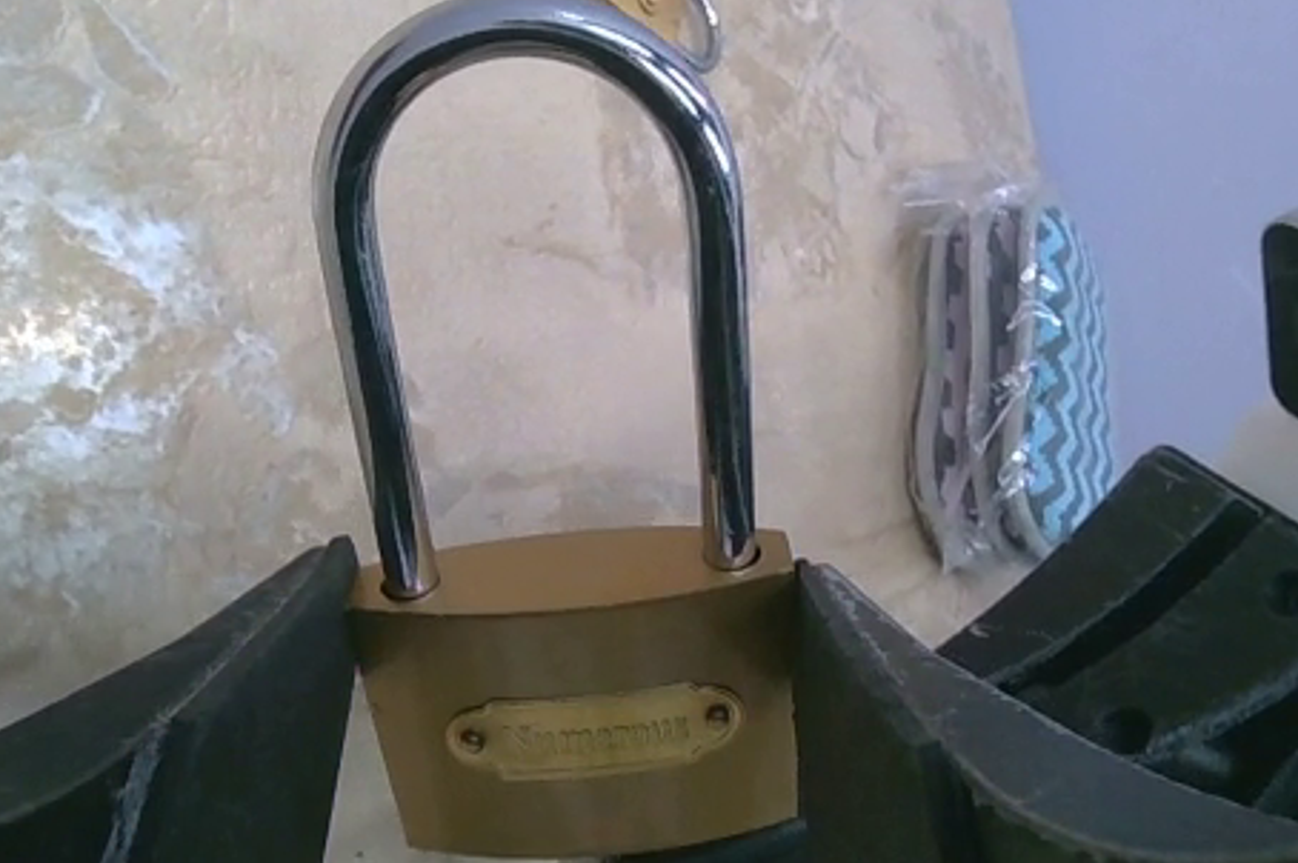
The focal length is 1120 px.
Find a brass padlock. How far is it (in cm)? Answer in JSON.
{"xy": [576, 692], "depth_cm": 13.6}
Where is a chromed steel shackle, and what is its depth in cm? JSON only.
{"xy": [581, 32], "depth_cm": 10.9}
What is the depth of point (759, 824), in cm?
14.5
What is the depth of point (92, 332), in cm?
18.9
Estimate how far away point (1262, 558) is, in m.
0.174
